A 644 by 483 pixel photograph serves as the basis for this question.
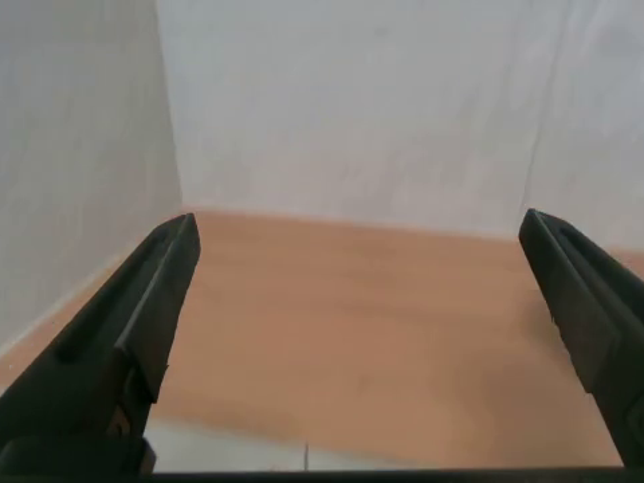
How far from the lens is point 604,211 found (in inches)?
35.72

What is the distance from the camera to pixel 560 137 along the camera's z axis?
2.810 ft

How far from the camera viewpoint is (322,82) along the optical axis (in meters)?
0.882

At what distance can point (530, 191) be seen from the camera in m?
0.913

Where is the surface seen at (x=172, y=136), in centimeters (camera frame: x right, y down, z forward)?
(-33.3, -23.5, 98.4)

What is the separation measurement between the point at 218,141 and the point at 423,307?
57.6 centimetres

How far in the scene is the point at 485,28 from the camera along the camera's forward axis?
0.798m

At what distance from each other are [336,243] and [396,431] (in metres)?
0.460

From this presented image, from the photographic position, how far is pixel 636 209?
0.895 m

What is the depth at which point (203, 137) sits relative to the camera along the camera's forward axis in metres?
0.978

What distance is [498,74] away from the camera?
0.826m

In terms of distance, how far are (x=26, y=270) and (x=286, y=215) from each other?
0.523m

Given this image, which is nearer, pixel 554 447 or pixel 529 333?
pixel 554 447

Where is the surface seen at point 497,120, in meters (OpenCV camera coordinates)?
(0.346, -0.240, 0.861)

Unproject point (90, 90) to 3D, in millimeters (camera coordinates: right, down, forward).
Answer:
(-382, -249, 729)

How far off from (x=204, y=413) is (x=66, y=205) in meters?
0.424

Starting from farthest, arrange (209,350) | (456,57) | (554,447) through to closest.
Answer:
(456,57) → (209,350) → (554,447)

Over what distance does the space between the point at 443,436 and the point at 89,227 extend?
25.86 inches

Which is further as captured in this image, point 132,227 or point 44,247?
point 132,227

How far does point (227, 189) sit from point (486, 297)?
613mm

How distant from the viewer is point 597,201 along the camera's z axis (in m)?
0.901

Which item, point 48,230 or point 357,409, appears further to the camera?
point 48,230

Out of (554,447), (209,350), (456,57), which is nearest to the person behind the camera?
(554,447)
